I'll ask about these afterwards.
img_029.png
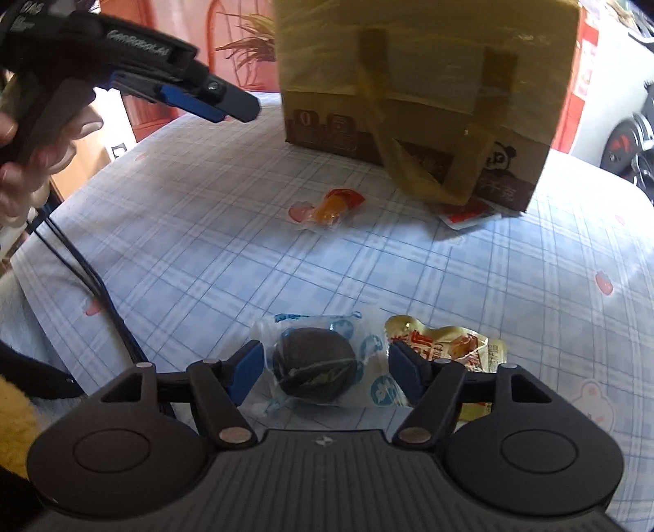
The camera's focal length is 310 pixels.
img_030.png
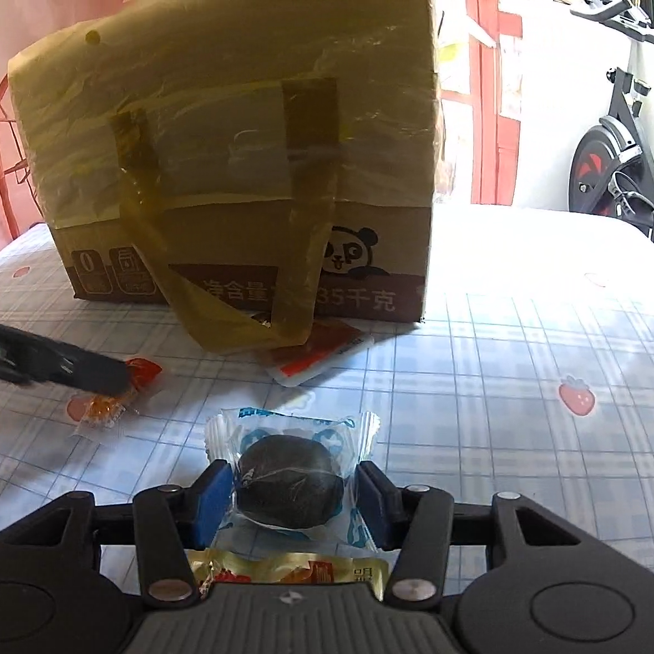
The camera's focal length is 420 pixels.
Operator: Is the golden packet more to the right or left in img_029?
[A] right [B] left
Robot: [A]
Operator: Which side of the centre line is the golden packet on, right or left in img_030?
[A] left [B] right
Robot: [A]
